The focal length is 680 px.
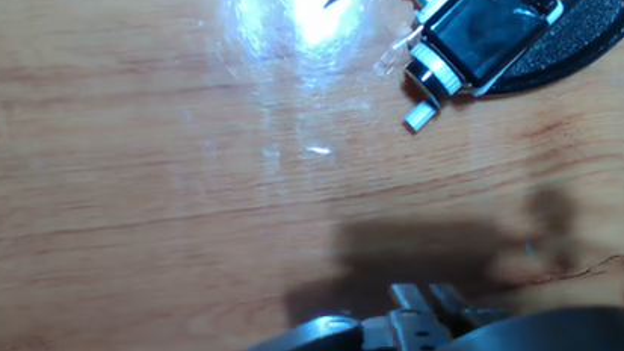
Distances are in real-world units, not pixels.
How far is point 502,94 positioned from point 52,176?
28.9cm

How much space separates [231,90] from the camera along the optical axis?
1.405 ft

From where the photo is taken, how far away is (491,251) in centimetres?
43.5

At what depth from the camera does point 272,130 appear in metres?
0.431

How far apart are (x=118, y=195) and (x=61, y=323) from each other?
3.59 inches

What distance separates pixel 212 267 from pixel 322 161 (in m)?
0.098

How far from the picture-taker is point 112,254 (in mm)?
442

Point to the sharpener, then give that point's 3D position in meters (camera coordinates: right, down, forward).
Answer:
[476,24], at (0.082, -0.075, 0.340)

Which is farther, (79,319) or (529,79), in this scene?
(79,319)

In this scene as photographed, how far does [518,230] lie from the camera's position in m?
0.434

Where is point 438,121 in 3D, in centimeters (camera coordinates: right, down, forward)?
(7.9, -3.4, 42.7)

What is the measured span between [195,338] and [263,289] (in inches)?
2.14

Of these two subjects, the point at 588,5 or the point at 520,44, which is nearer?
the point at 520,44

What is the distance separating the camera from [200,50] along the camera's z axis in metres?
0.426

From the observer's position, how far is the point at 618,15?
40.1 cm

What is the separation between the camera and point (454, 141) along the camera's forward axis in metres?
0.428

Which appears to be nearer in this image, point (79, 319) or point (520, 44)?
point (520, 44)

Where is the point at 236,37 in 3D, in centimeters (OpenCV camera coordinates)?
(-4.7, -8.7, 42.4)
